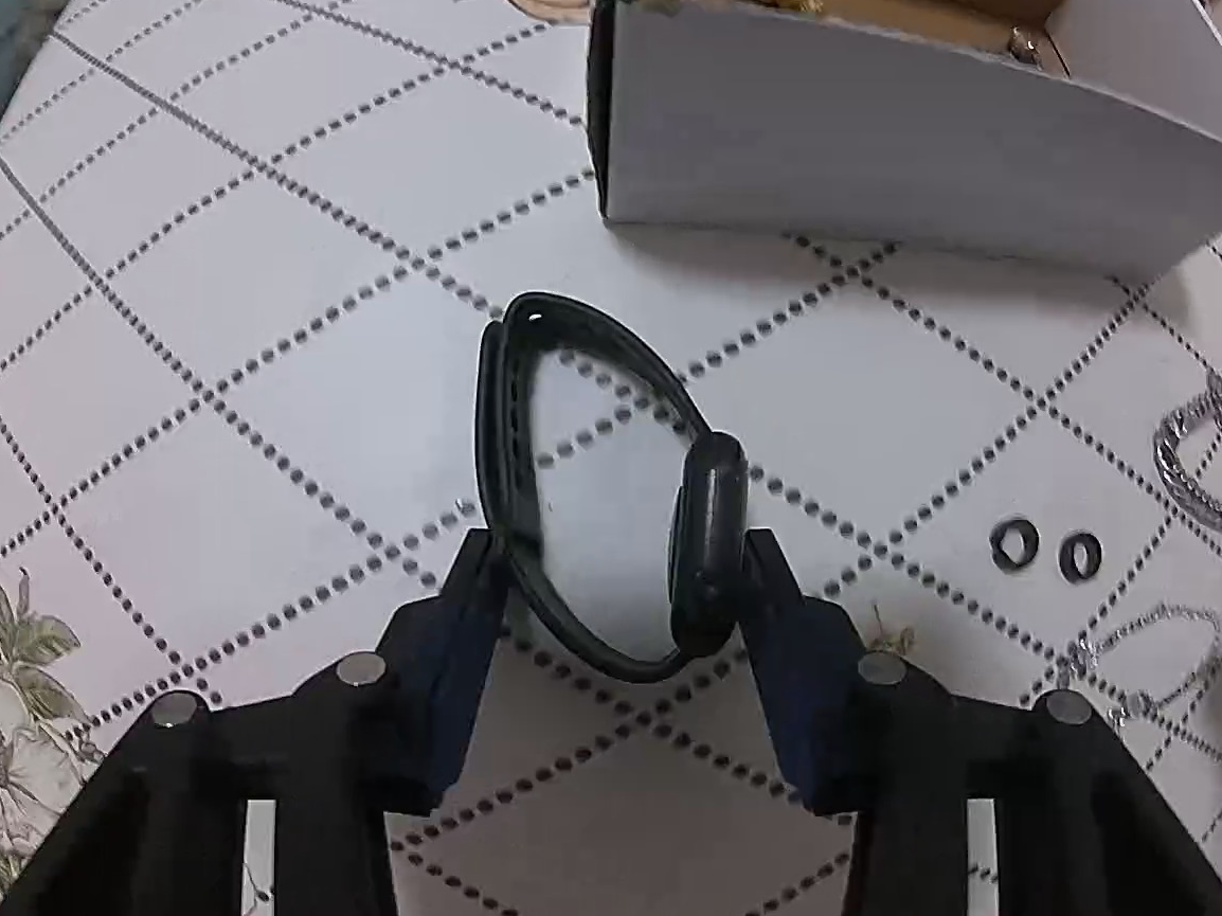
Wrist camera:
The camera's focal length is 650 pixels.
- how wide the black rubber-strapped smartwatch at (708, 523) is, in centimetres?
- It measures about 5.2 centimetres.
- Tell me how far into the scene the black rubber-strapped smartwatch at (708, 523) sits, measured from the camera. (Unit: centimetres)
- About 11.2 centimetres.
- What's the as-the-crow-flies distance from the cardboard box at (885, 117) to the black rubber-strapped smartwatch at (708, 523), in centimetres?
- Approximately 8.3 centimetres.
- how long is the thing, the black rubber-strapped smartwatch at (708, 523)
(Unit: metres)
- That's around 0.075 metres.
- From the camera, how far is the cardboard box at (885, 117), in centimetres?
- Roughly 11.0 centimetres.
